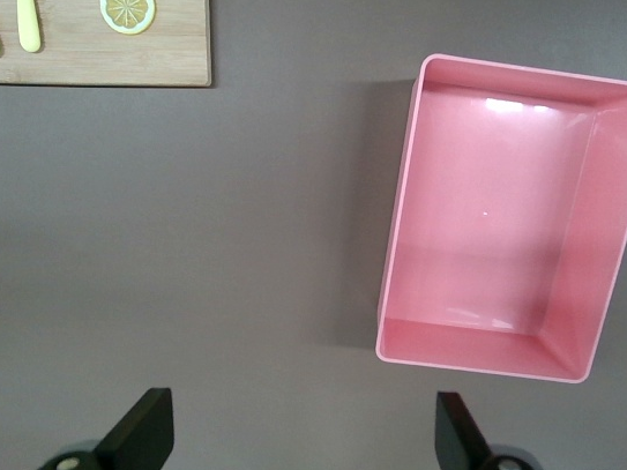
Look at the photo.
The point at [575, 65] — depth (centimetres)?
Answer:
~50.1 centimetres
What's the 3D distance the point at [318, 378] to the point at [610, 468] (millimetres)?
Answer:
~444 millimetres
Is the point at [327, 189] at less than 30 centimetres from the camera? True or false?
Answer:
false
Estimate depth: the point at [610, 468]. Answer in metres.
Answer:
~0.615 metres
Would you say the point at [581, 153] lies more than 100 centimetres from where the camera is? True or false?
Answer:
false
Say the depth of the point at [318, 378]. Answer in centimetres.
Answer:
~61.0 centimetres
